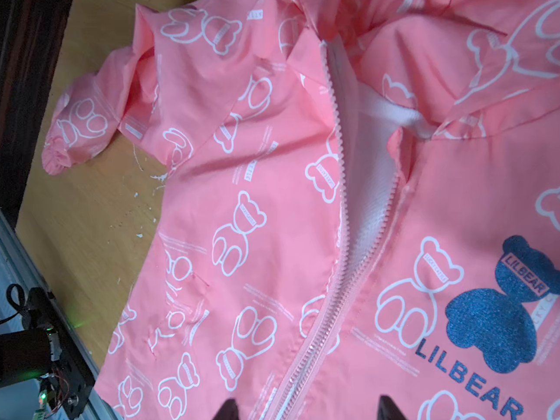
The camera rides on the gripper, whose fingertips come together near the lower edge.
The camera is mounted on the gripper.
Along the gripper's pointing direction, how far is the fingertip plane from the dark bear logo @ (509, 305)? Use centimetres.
7.0 cm.
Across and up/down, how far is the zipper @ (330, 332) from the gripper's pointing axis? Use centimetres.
Right 2.4 cm, then down 6.2 cm.
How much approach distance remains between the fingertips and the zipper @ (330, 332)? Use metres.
0.106 m.
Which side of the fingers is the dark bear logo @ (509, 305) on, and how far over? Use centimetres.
Right 11.8 cm.
